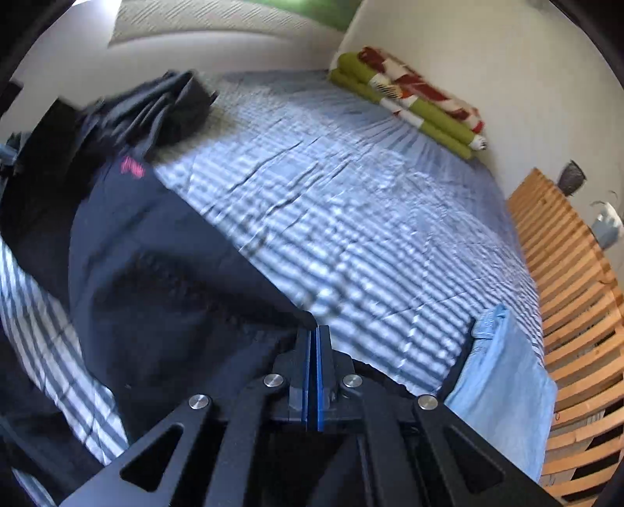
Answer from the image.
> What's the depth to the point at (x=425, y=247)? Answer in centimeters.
roughly 37.4 centimeters
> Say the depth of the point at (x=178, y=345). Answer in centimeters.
roughly 17.7 centimeters
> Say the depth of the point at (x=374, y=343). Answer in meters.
roughly 0.250 meters
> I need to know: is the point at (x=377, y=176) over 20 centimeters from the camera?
yep
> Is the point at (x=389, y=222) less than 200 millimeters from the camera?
nope
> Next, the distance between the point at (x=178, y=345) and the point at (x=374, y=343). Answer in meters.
roughly 0.197 meters
